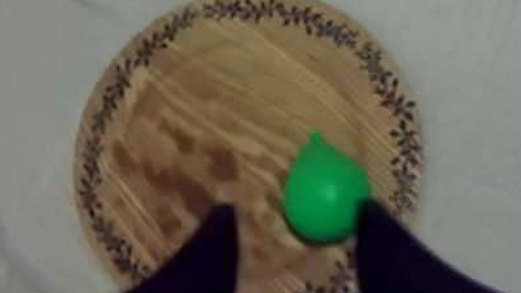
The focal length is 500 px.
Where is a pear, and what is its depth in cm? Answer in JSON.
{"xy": [325, 197], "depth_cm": 39.2}
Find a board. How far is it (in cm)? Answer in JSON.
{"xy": [188, 118], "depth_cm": 47.6}
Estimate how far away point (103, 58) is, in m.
0.538
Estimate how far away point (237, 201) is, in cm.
44.2
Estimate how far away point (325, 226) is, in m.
0.391
